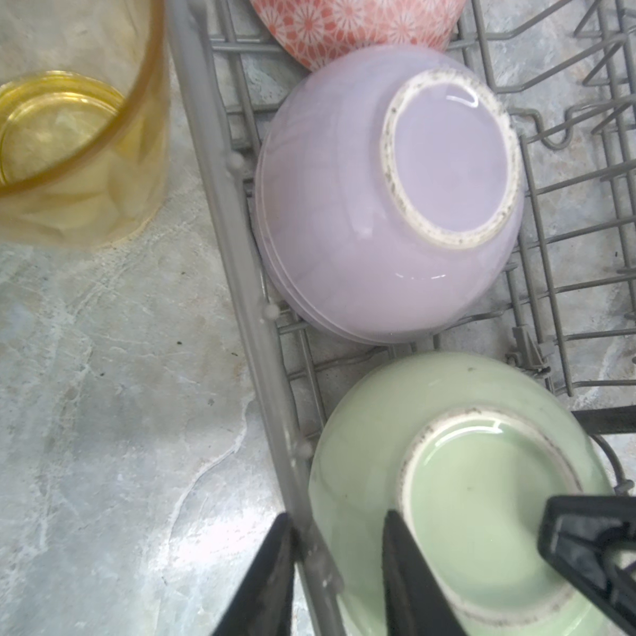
Where's the amber tumbler at 103,182 relative to you, gripper frame, all three ways? A rough figure will do. Answer in a sentence.
In the tool frame, the amber tumbler at 103,182 is offset from the fingertips by 54 millimetres to the left, 79 millimetres up and 28 millimetres forward.
Determine how far the end effector tips are from the lilac bowl at 335,220. A rough figure will do. Answer in a sentence.
From the end effector fingertips to the lilac bowl at 335,220 it is 85 millimetres.
